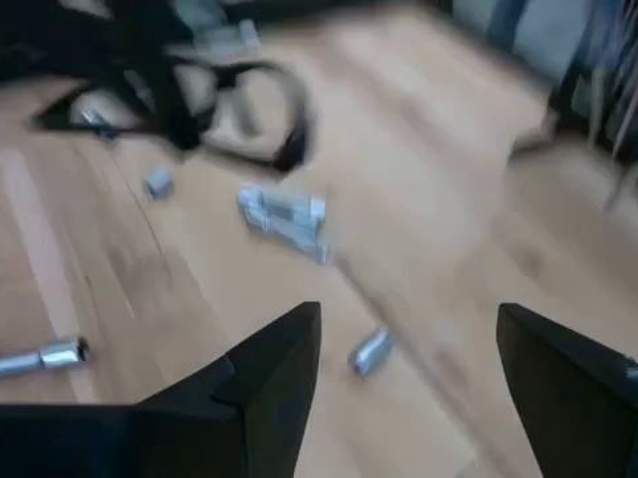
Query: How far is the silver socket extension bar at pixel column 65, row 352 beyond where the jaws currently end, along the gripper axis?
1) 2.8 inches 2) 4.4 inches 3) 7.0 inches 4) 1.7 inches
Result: 2
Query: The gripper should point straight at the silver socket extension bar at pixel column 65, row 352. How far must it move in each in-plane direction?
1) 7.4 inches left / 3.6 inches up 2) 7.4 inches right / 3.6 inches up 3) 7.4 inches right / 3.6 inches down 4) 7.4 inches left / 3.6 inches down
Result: 4
